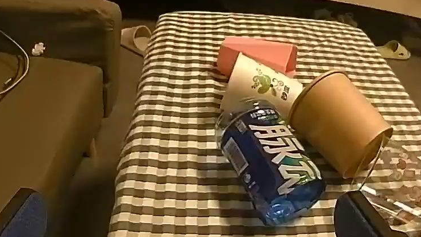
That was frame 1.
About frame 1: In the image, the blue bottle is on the right.
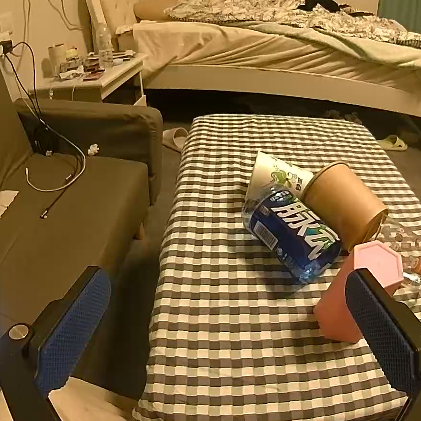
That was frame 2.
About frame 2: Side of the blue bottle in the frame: right.
